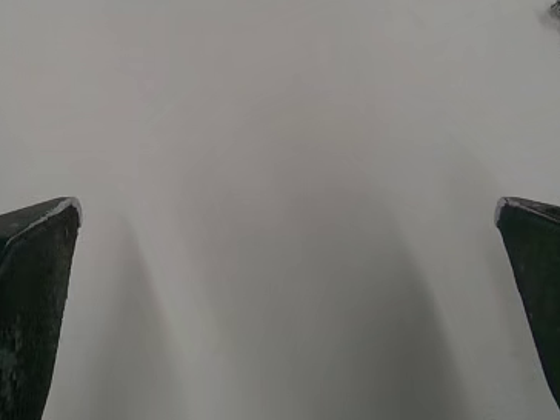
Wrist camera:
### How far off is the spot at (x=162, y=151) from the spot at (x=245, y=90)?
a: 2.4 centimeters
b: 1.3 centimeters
a: 2.4 centimeters

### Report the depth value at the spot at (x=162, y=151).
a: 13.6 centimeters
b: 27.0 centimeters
a: 13.6 centimeters

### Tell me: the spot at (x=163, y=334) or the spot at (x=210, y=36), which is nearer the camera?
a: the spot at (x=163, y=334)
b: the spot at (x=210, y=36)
a: the spot at (x=163, y=334)

